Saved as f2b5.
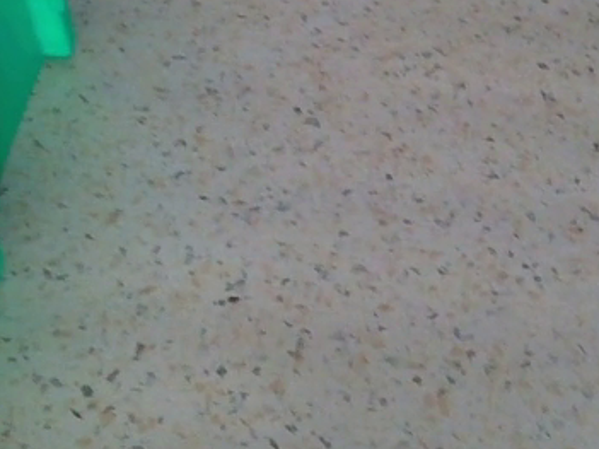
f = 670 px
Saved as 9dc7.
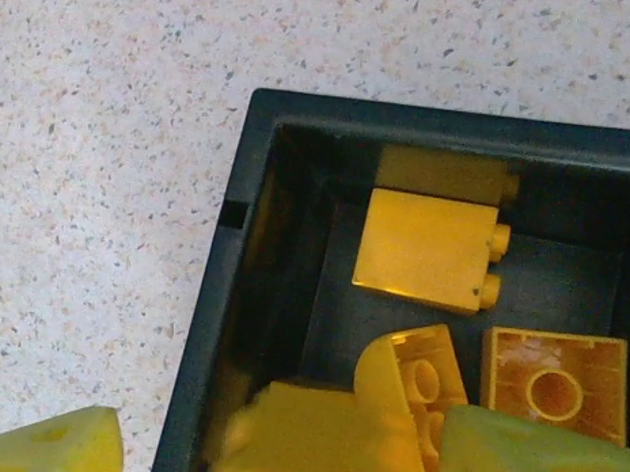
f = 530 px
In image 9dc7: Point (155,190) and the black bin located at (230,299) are 12 cm apart.
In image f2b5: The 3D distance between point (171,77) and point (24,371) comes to 11 cm.
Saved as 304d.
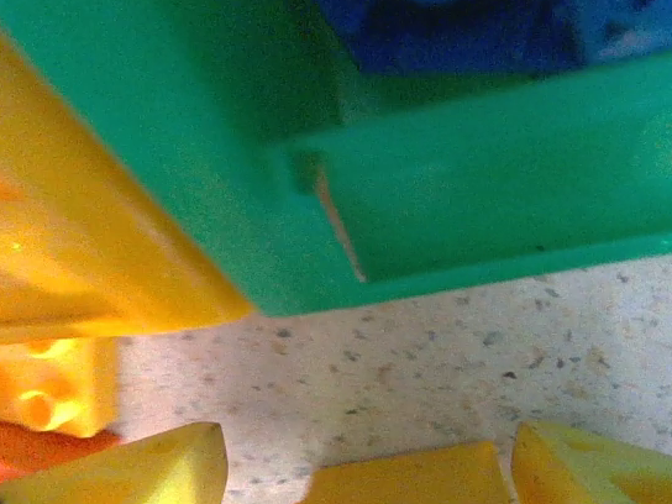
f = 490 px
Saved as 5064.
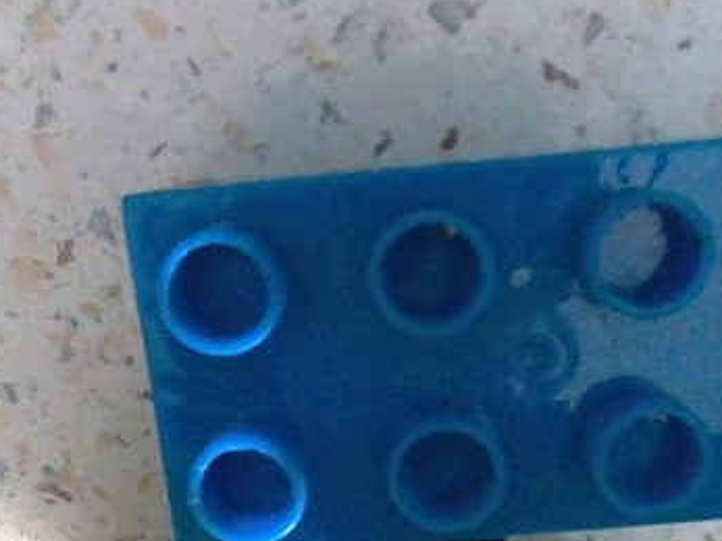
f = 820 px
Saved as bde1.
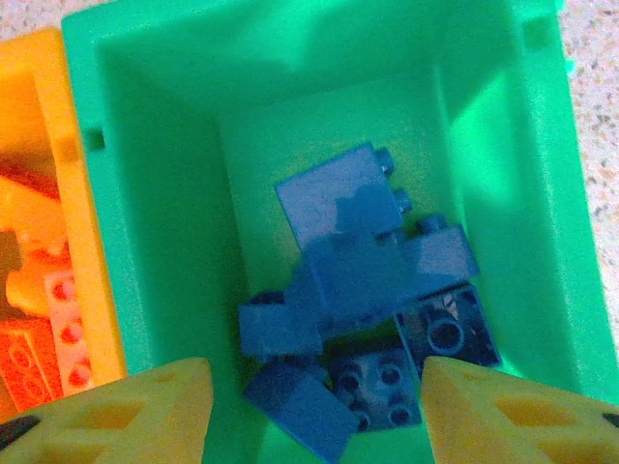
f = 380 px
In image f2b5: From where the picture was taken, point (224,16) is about 25 cm away.
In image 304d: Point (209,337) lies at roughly 11 cm from the camera.
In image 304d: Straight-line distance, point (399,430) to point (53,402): 7 cm.
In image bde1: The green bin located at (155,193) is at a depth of 11 cm.
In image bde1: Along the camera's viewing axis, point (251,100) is 16 cm out.
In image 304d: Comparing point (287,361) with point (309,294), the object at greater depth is point (287,361).
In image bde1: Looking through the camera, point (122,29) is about 10 cm away.
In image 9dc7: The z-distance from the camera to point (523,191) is 14 cm.
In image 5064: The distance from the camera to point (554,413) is 7 cm.
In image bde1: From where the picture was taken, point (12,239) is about 19 cm away.
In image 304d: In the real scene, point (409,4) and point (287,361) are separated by 7 cm, point to point.
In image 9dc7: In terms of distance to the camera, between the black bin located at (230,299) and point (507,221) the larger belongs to point (507,221).
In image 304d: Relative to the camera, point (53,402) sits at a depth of 10 cm.
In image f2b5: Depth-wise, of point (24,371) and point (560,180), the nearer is point (24,371).
